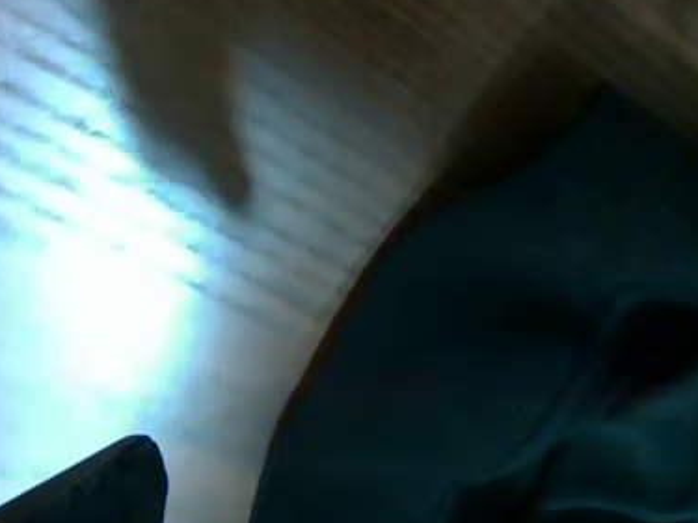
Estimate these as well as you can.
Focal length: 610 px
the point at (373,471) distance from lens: 0.17 metres
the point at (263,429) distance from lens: 0.17 metres
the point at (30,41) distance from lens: 0.11 metres
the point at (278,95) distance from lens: 0.12 metres
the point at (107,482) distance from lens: 0.09 metres
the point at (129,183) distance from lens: 0.13 metres
